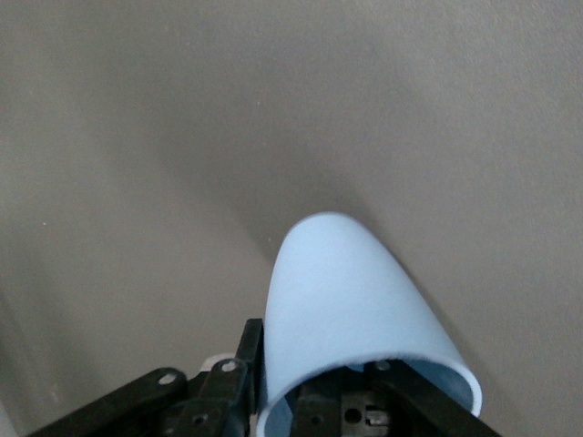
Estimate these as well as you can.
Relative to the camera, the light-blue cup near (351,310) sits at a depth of 4.9 in.
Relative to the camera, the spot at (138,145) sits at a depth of 11.7 in.
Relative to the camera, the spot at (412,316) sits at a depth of 5.1 in.
